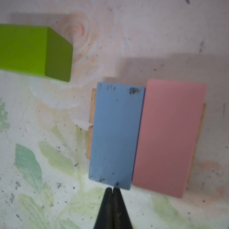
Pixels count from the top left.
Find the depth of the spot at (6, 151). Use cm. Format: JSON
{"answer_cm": 14.0}

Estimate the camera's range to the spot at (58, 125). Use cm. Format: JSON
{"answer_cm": 12.1}

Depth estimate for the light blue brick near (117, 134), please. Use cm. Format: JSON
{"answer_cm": 7.7}

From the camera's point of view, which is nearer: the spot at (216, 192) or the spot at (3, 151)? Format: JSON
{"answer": "spot at (216, 192)"}

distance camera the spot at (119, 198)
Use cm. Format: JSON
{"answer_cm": 7.7}

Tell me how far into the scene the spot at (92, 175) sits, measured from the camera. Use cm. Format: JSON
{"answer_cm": 8.3}

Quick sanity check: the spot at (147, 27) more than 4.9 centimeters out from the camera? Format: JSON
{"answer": true}

